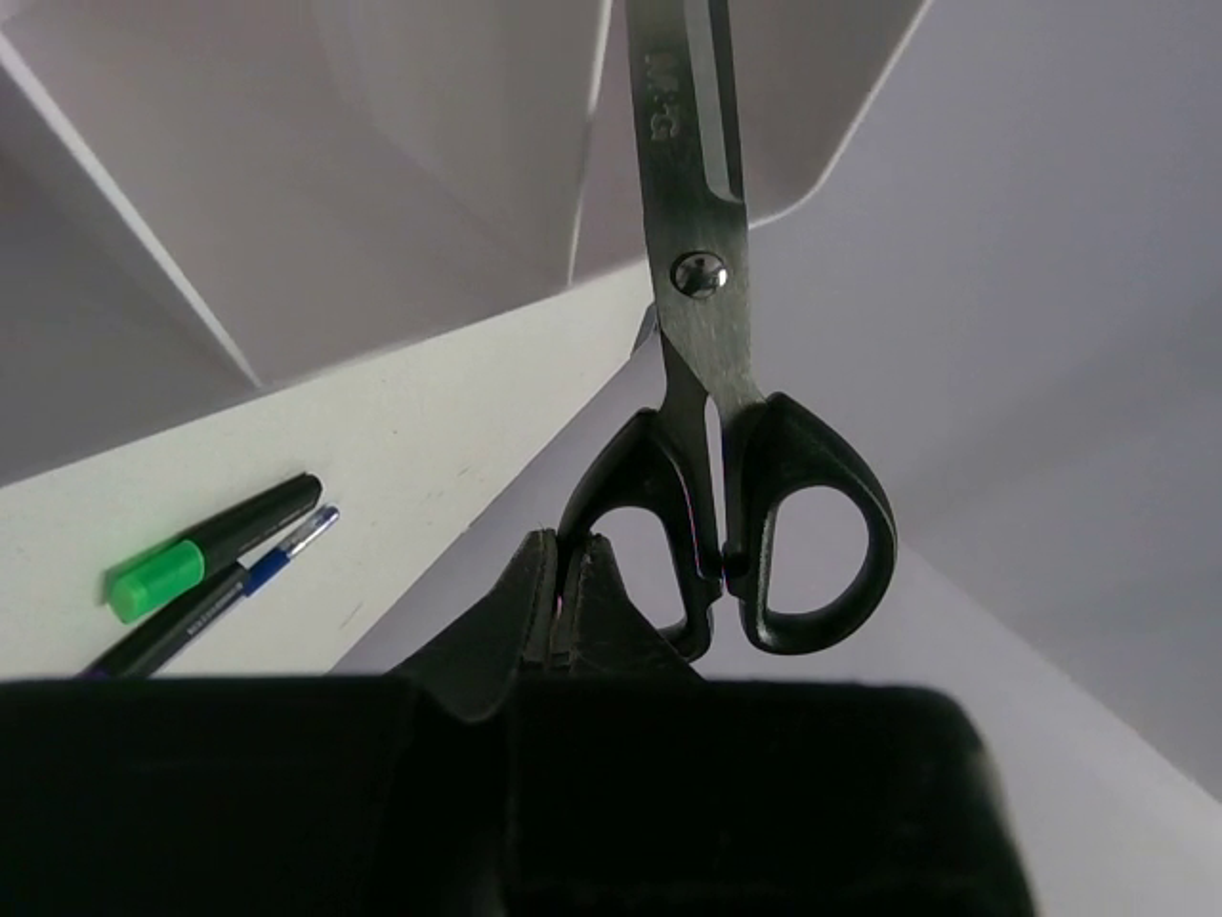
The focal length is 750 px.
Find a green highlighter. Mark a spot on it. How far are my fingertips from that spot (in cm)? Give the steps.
Where the fingertips would meet: pixel (569, 550), depth ≈ 14.9 cm
Green highlighter: pixel (149, 581), depth ≈ 30.0 cm
Ahead = object depth − fingertip depth = 30.0 − 14.9 = 15.1 cm
Right of the fingertips ≈ -17.5 cm
Down from the fingertips ≈ 3.0 cm
Distance = √(ahead² + right² + down²) = √(15.1² + (-17.5)² + 3.0²) = 23.3 cm
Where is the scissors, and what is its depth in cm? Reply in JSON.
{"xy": [778, 449], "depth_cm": 14.0}
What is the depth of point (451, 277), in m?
0.132
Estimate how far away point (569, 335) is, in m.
0.591
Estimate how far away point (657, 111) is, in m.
0.116
